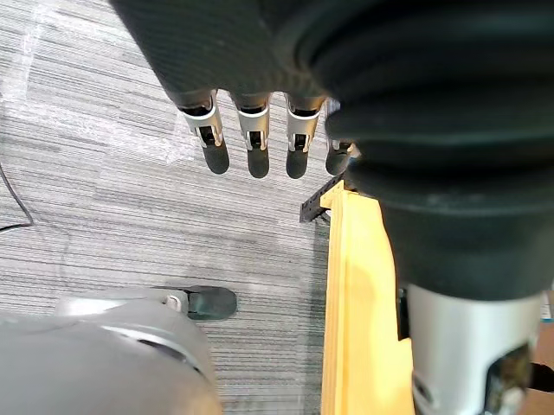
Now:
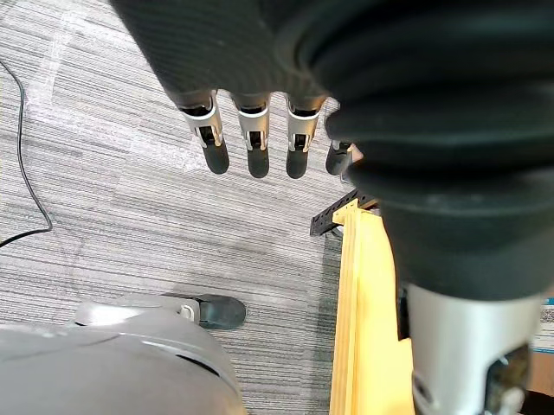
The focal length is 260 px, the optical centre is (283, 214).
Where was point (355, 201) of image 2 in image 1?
[341, 182]
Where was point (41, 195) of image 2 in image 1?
[20, 194]
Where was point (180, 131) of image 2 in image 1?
[161, 122]
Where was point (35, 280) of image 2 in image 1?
[18, 280]
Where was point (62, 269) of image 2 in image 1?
[46, 267]
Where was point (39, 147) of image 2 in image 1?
[15, 144]
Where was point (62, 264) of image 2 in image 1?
[46, 262]
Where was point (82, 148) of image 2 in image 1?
[60, 143]
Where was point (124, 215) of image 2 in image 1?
[107, 210]
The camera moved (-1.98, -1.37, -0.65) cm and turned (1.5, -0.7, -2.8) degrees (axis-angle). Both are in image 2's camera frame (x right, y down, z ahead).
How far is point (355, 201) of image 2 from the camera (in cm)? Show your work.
Match in image 1: (341, 182)
Lens distortion: small
Corrected for the turn = (341, 182) rotated by (-1.5, 0.7, 2.8) degrees = (346, 192)
Shift in x = 346 − 355 = -9 px, too small to triangulate
Depth by eye ≈ 47.8 cm
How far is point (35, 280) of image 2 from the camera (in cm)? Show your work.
Match in image 1: (18, 280)
Lens distortion: small
Corrected for the turn = (18, 280) rotated by (-1.5, 0.7, 2.8) degrees = (20, 274)
Shift in x = 20 − 35 = -15 px
Pixels from centre = 20 − 283 = -263 px
Depth = (focal length × move right − pixels from centre × move ahead) ÷ shift = (260 × (-1.98) − (-263) × (-0.65)) ÷ (-15) = (-514.8 − 170.95) ÷ (-15) = -685.75 ÷ (-15) = 45.7 cm
